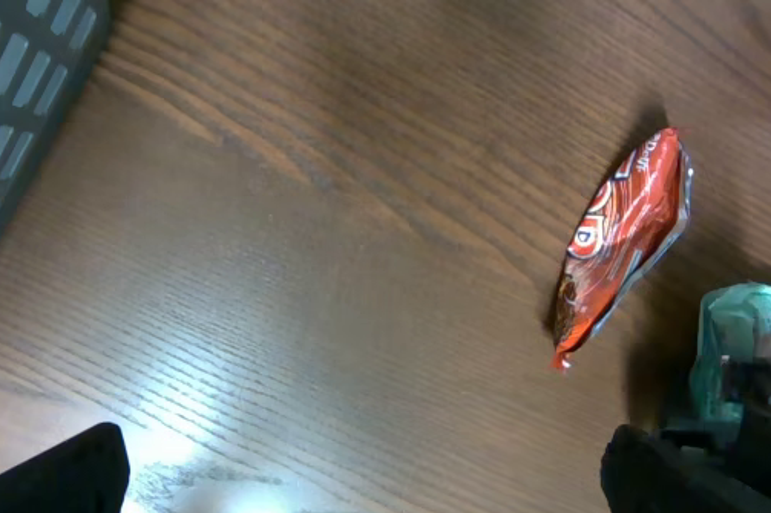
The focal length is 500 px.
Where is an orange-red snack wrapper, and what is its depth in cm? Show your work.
Position in the image: (633, 221)
Opposite edges: (582, 220), (644, 272)
Size in the image = √((644 - 582)² + (272 - 220)²) = 81 px
True size ≈ 5.1 cm
Depth = focal length × true size / size in the image = 500 × 5.1 / 81 = 31.5 cm
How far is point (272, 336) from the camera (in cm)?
31.7
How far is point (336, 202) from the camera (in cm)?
31.4
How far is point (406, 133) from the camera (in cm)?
31.6
